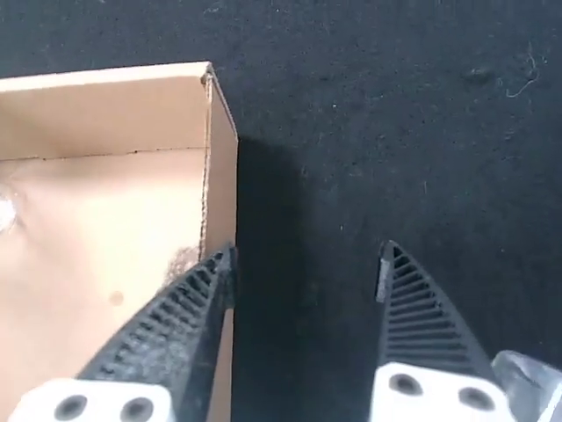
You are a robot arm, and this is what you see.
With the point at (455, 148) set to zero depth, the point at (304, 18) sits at 4 cm.
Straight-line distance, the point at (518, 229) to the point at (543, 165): 3 cm.
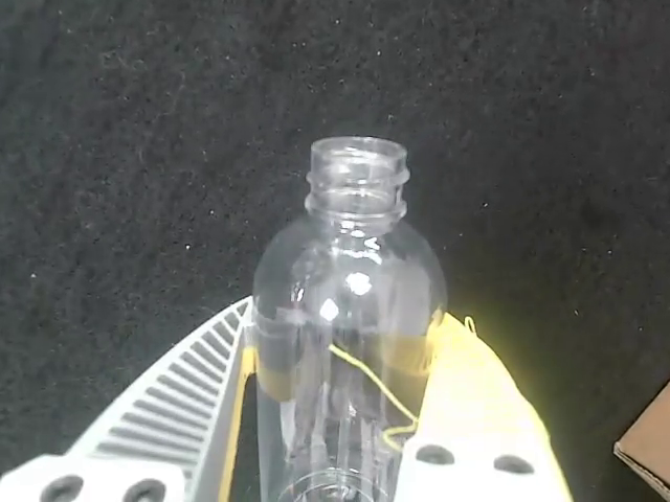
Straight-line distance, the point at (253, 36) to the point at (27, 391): 13 cm.
